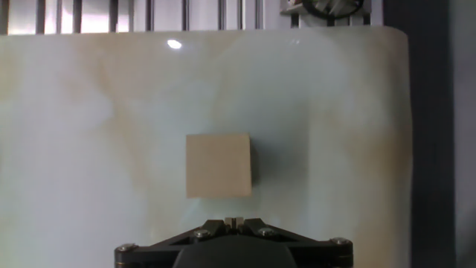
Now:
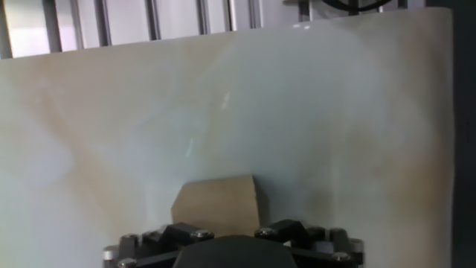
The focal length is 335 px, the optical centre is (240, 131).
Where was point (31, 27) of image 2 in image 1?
[98, 13]
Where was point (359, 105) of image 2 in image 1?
[333, 93]
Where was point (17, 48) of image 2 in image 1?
[85, 26]
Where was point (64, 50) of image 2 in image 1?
[119, 31]
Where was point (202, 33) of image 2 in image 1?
[220, 29]
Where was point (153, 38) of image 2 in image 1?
[184, 29]
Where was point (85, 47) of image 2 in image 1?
[134, 30]
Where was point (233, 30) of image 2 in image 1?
[242, 29]
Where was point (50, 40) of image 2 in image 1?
[110, 23]
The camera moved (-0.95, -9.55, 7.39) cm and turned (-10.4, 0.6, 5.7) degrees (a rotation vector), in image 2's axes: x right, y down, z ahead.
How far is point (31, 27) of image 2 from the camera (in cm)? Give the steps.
In image 1: (98, 13)
Lens distortion: small
Corrected for the turn = (98, 13) rotated by (10.4, -0.6, -5.7) degrees = (67, -45)
Parallax in y = -45 - 27 = -72 px
Pixels from centre = -45 - 131 = -176 px
Depth = (focal length * move down - pixels from centre * move ahead) / parallax = (335 * (-9.55) - (-176) * 7.39) / (-72) = (-3199.25 - (-1300.64)) / (-72) = -1898.61 / (-72) = 26.4 cm
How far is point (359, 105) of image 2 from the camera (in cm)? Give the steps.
In image 1: (333, 93)
Lens distortion: small
Corrected for the turn = (333, 93) rotated by (10.4, -0.6, -5.7) degrees = (325, 20)
Parallax in y = 20 - 105 = -85 px
Pixels from centre = 20 - 131 = -111 px
Depth = (focal length * move down - pixels from centre * move ahead) / parallax = (335 * (-9.55) - (-111) * 7.39) / (-85) = (-3199.25 - (-820.29)) / (-85) = -2378.96 / (-85) = 28.0 cm
